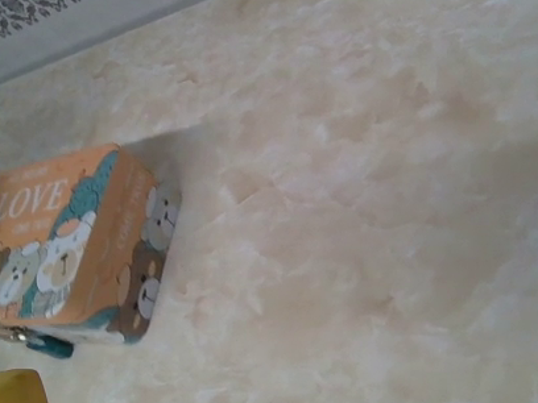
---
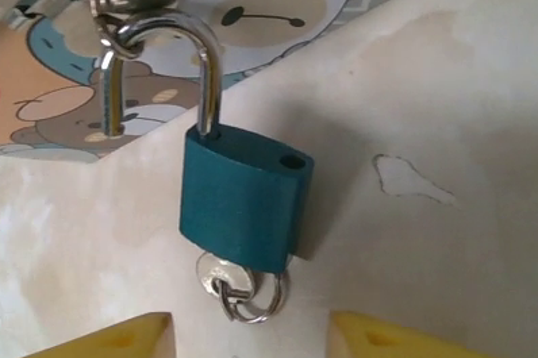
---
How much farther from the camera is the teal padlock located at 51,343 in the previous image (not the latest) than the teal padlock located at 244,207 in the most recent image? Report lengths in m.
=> 0.289
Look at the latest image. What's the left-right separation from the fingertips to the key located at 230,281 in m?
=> 0.005 to the left
